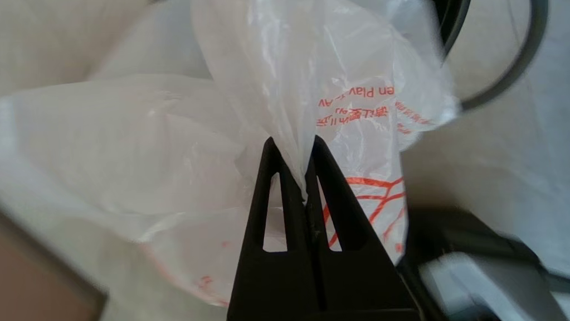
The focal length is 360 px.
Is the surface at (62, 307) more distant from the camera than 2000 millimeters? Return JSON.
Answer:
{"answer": false}
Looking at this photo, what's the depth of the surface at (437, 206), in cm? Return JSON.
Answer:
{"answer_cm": 74.0}
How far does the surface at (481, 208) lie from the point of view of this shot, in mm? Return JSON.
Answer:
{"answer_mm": 755}
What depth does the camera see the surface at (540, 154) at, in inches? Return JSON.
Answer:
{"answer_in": 27.3}
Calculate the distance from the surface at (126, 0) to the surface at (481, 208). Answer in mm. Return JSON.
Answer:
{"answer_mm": 748}
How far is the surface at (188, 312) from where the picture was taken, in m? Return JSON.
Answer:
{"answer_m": 0.855}
